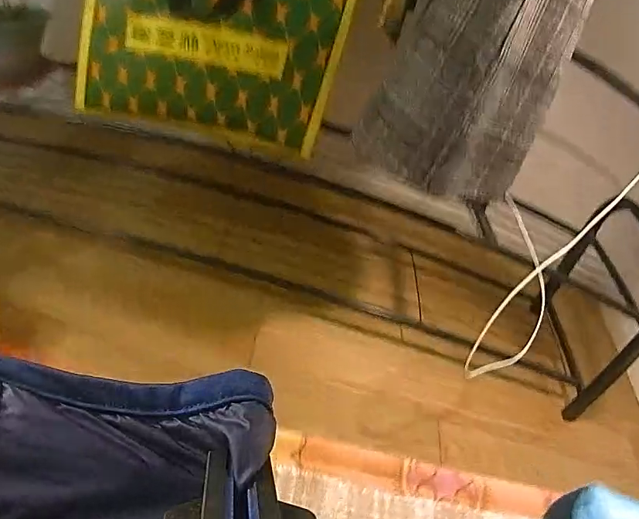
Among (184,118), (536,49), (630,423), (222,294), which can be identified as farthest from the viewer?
(630,423)

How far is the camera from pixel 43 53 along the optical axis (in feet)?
2.099

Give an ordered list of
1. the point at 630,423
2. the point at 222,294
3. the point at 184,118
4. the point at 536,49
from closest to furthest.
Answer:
the point at 536,49 → the point at 184,118 → the point at 222,294 → the point at 630,423

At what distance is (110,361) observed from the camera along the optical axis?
0.576m

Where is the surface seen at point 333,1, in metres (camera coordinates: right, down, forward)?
(0.029, -0.310, 0.509)

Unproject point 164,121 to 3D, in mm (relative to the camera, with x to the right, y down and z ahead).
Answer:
(-197, -188, 588)

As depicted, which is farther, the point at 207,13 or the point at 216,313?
the point at 216,313

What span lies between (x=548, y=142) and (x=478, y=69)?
0.757 m

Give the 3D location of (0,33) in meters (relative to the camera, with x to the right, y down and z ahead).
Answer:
(-0.469, -0.384, 0.561)

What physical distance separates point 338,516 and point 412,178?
372 mm

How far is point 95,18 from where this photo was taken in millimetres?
501

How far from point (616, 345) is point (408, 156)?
1108mm

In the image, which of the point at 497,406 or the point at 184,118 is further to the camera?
the point at 497,406

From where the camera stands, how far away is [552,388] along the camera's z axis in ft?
2.926

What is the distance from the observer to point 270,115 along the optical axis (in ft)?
1.951

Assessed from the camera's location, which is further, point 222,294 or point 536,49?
point 222,294

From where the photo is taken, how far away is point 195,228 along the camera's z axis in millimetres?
817

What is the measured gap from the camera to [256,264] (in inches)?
31.88

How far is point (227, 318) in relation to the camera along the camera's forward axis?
2.326 ft

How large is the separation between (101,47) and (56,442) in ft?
1.815

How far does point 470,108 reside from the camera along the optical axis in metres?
0.445

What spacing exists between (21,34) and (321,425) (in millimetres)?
755

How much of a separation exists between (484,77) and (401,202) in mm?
273
